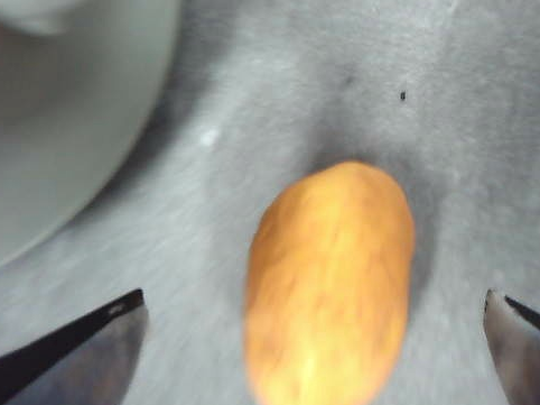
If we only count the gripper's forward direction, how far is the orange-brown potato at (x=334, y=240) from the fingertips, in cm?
~2.5 cm.

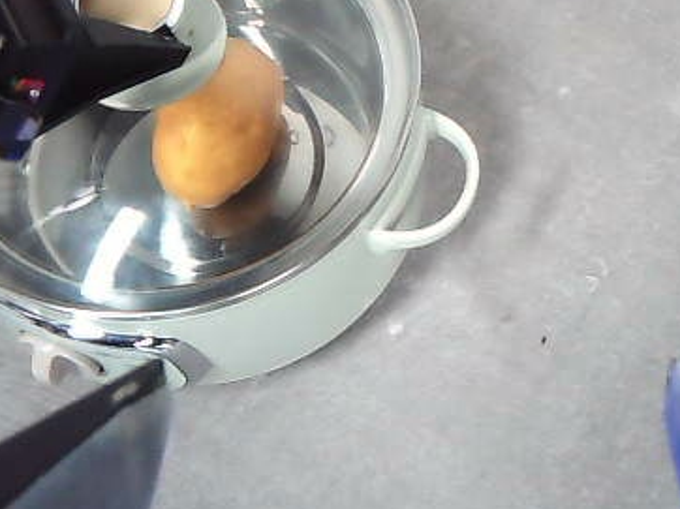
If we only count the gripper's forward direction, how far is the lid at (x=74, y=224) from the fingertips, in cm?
~31.2 cm.

